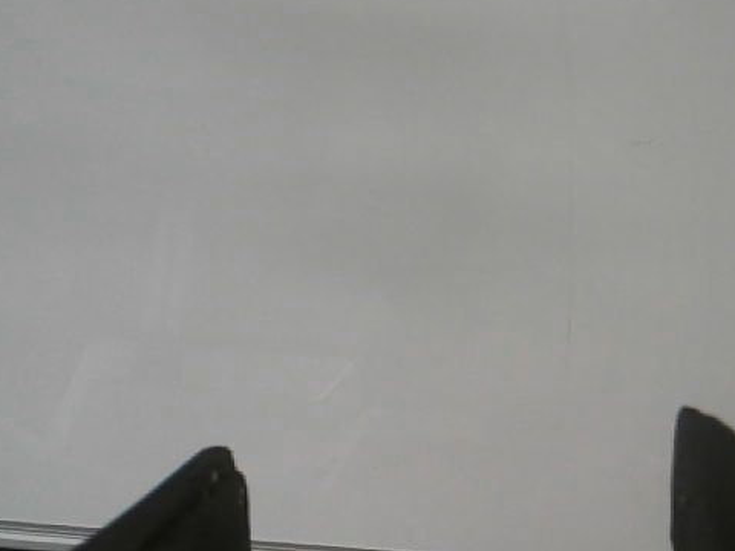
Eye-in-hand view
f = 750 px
Going 21in along the direction the fingers point: short of the whiteboard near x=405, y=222 still? Write 1 for yes and 0 for no. 0
Would you say the whiteboard is left or right of the gripper? left
